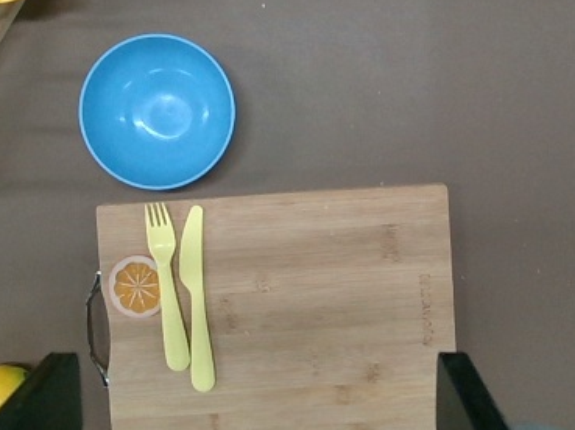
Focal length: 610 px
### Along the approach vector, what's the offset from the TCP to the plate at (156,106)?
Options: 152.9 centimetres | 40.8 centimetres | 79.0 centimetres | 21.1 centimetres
40.8 centimetres

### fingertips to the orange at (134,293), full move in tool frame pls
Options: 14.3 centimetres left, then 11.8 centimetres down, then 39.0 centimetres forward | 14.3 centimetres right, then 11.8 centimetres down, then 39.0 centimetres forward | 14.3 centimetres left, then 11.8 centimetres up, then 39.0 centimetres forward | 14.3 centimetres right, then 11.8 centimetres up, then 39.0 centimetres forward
14.3 centimetres left, then 11.8 centimetres down, then 39.0 centimetres forward

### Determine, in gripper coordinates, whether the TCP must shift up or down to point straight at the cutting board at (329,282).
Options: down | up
down

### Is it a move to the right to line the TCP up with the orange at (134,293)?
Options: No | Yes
No

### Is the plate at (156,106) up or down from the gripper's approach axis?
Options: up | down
up

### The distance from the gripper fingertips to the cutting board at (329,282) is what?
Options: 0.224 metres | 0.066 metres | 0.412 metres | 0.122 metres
0.412 metres

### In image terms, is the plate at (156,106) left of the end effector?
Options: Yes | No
Yes

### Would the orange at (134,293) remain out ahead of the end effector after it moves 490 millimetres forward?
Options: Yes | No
No

